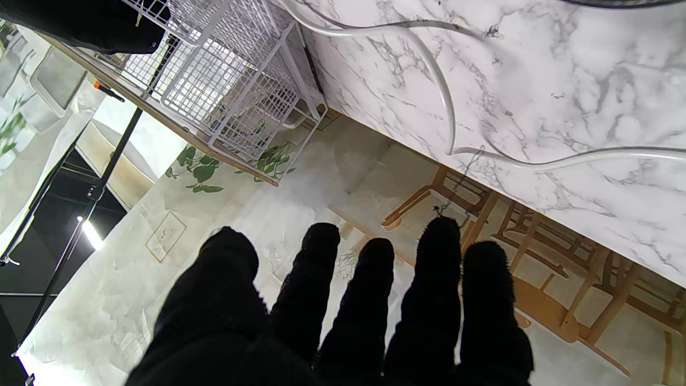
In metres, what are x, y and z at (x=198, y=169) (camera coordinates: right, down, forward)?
(-0.448, -0.073, 0.924)

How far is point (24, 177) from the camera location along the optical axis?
4.175 ft

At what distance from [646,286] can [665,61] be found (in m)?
0.652

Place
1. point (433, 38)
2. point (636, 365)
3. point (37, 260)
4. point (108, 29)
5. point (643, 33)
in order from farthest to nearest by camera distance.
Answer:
point (37, 260) → point (636, 365) → point (108, 29) → point (433, 38) → point (643, 33)

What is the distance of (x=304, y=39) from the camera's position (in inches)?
15.03

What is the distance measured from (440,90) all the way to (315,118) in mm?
334

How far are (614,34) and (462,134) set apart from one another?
19.6 cm

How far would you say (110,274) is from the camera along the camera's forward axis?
34.01 inches

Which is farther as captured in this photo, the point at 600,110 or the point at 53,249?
the point at 53,249

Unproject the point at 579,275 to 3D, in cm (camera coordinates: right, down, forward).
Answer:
(46.8, 16.3, 59.5)

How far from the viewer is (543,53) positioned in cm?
19.0

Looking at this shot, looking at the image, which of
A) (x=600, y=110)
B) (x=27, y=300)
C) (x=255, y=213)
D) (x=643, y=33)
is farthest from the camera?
(x=27, y=300)

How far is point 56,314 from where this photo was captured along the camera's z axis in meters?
0.863

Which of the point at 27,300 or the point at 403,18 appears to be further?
the point at 27,300

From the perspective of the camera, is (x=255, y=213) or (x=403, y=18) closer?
(x=403, y=18)

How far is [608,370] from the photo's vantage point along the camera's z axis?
515 millimetres

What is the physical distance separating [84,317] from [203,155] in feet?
1.903

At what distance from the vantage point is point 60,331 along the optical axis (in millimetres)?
837

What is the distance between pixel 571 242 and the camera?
630 mm

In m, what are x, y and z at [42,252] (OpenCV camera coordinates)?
(-3.054, 0.598, 2.911)

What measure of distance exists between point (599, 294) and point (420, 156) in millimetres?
459

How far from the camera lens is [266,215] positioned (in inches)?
31.10

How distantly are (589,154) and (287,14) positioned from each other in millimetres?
331
